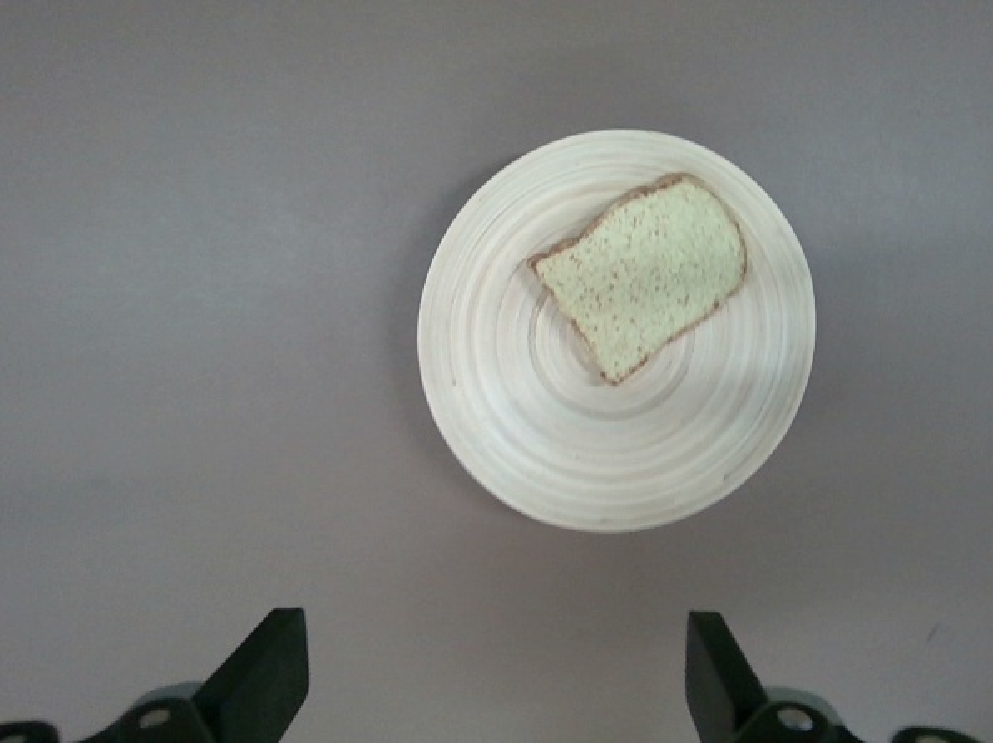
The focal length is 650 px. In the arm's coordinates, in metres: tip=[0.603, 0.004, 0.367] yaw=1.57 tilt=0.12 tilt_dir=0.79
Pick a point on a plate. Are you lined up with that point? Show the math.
Plate: pixel (499, 416)
Spot straight below the gripper: (487, 410)
Offset right in the image ≈ 0.009 m
Offset up in the image ≈ -0.005 m
Image right, in the arm's axes = (cos(yaw), sin(yaw)) = (cos(1.57), sin(1.57)) = (0.001, 1.000)
Image up, in the arm's axes = (-sin(yaw), cos(yaw)) = (-1.000, 0.001)
Move = offset right × image right + offset up × image up = 0.009 × (0.001, 1.000) + (-0.005) × (-1.000, 0.001) = (0.005, 0.009) m
Goal = tip + move = (0.603, 0.004) + (0.005, 0.009) = (0.608, 0.013) m
Length of the move = √(0.005² + 0.009²) = 0.010 m
Lined up (within 0.02 m)? 0.010 < 0.02, so yes
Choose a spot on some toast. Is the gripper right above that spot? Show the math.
Toast: pixel (641, 275)
Spot straight below the gripper: (487, 410)
Offset right in the image ≈ 0.118 m
Offset up in the image ≈ 0.103 m
Image right, in the arm's axes = (cos(yaw), sin(yaw)) = (cos(1.57), sin(1.57)) = (0.001, 1.000)
Image up, in the arm's axes = (-sin(yaw), cos(yaw)) = (-1.000, 0.001)
Move = offset right × image right + offset up × image up = 0.118 × (0.001, 1.000) + 0.103 × (-1.000, 0.001) = (-0.103, 0.118) m
Goal = tip + move = (0.603, 0.004) + (-0.103, 0.118) = (0.500, 0.122) m
Length of the move = √((-0.103)² + 0.118²) = 0.157 m
Lined up (within 0.02 m)? 0.157 ≥ 0.02, so no
